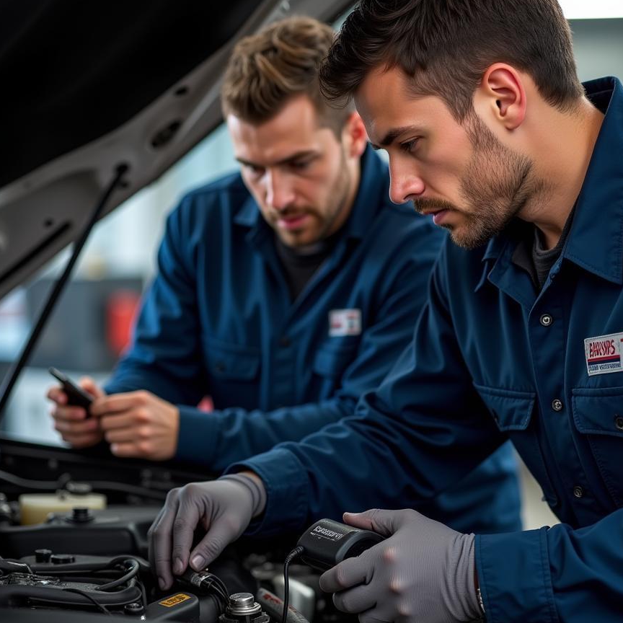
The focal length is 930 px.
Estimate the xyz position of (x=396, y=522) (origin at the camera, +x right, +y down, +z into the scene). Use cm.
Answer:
(10, 25, 108)

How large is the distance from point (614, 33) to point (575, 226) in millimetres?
5288

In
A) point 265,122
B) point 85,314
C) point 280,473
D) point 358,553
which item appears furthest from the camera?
point 85,314

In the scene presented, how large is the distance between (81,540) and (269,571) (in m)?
0.31

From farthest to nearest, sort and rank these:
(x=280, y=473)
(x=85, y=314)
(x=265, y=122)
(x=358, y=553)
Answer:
(x=85, y=314) > (x=265, y=122) > (x=280, y=473) > (x=358, y=553)

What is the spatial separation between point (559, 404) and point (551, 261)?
0.61 feet

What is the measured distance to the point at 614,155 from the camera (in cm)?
111

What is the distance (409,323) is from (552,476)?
512 mm

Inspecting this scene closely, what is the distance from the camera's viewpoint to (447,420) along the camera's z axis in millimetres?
1375

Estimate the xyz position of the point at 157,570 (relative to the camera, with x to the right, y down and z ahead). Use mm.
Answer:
(-189, 319, 1139)

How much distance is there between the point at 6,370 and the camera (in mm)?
5882

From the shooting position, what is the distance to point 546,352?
45.8 inches

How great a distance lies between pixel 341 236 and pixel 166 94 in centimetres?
43

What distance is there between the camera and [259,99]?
5.29 feet

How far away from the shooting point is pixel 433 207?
116 cm

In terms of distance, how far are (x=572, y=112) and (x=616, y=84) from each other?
0.08 m

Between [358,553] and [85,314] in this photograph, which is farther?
[85,314]

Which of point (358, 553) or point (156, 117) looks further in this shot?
point (156, 117)

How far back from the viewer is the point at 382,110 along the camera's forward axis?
1126 millimetres

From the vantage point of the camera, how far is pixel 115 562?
1.11 meters

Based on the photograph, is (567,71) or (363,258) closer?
(567,71)

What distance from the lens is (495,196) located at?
1.13m

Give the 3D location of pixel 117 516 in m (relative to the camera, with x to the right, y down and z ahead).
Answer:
(-0.28, 0.30, 1.35)
